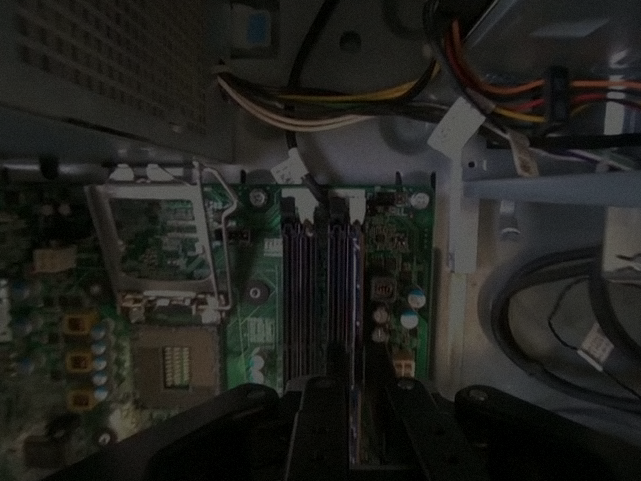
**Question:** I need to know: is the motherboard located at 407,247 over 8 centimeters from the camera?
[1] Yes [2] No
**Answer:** [1]

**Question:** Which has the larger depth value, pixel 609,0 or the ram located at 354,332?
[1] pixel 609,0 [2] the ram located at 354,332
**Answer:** [2]

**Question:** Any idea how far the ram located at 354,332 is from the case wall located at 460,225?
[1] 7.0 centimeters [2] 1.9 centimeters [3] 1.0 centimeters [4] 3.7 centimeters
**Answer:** [1]

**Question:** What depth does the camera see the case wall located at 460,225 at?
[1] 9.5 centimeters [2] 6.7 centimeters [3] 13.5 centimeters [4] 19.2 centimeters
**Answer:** [4]

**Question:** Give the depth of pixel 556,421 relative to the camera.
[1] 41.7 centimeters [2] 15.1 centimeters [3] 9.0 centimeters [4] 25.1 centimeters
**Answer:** [3]

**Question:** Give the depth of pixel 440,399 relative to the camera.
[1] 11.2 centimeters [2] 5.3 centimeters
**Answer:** [1]

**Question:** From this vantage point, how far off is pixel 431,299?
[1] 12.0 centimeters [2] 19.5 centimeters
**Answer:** [2]

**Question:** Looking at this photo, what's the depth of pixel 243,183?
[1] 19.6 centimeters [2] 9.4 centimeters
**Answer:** [1]

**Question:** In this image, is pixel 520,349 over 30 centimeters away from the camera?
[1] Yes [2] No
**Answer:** [2]

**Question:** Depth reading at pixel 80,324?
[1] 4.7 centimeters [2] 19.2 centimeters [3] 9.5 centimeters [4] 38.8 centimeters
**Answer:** [2]

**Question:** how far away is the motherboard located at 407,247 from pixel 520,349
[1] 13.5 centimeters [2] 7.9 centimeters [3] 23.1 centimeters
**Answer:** [2]

